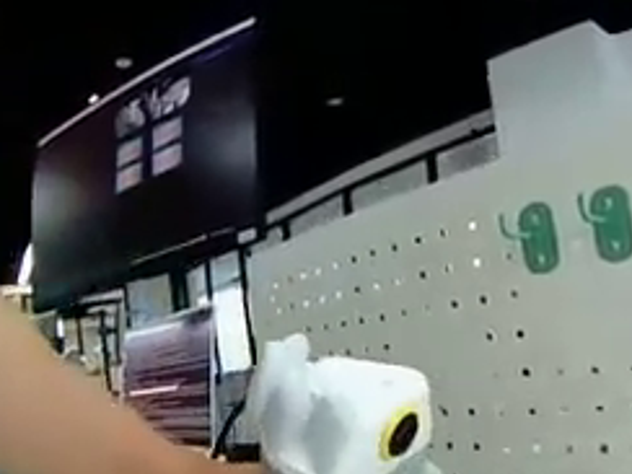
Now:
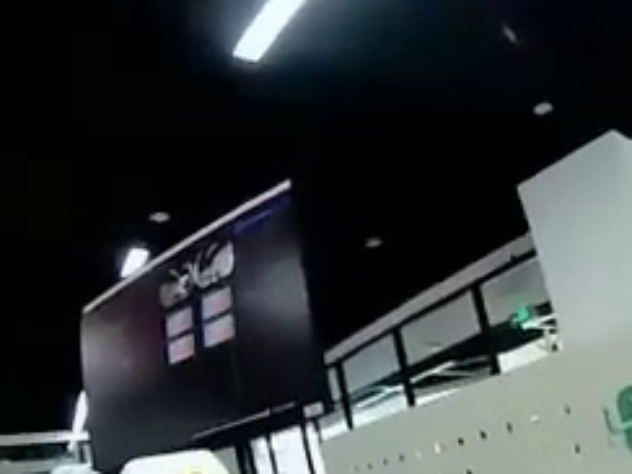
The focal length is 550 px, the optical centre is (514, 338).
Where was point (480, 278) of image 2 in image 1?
[436, 148]
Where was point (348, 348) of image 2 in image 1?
[296, 207]
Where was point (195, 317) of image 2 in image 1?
[145, 146]
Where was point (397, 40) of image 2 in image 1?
out of view
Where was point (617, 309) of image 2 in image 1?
hidden
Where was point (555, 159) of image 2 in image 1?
[529, 39]
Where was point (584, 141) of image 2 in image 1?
[560, 26]
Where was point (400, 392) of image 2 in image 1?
hidden
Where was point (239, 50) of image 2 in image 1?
out of view
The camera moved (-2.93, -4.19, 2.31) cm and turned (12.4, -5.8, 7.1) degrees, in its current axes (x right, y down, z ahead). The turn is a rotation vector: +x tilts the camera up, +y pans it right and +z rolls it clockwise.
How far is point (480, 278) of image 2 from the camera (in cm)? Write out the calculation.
In image 1: (436, 148)
Lens distortion: too large to triangulate
Estimated depth: about 413.1 cm
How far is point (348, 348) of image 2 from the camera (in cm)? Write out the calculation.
In image 1: (296, 207)
Lens distortion: too large to triangulate
Estimated depth: about 519.6 cm
